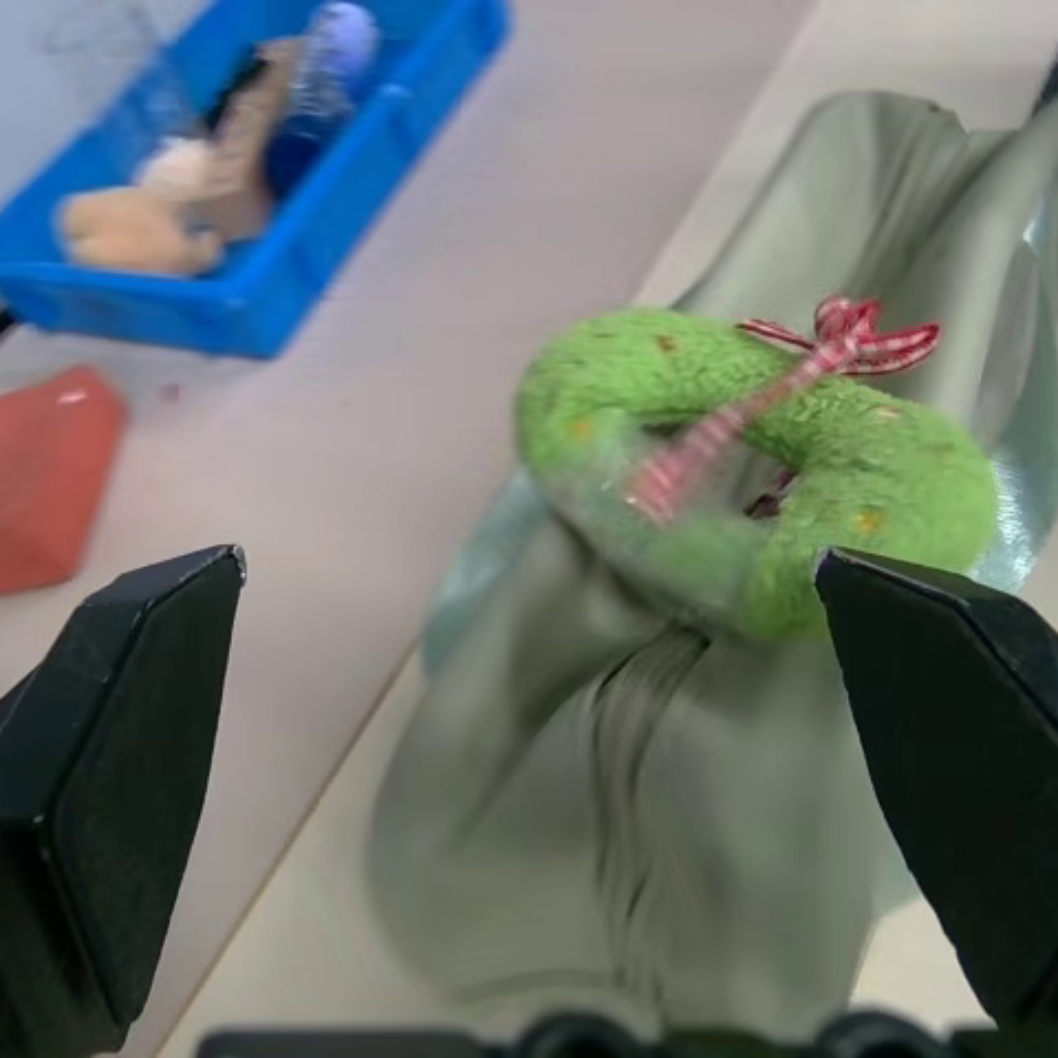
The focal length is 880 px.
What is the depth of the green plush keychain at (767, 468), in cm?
14.7
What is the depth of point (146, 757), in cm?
7.3
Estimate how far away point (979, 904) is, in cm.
7.3
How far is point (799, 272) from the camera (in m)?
0.211
